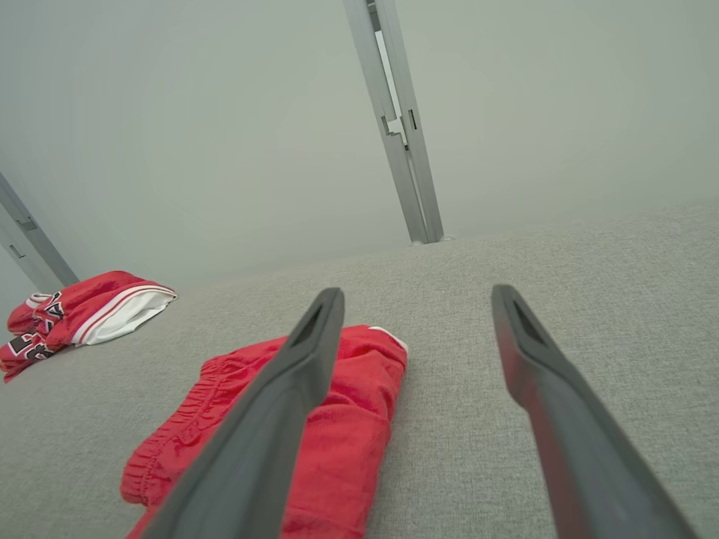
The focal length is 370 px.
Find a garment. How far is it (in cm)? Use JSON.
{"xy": [96, 309], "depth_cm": 48.3}
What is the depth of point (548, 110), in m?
0.64
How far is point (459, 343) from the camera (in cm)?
29.2
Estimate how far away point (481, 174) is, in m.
0.72
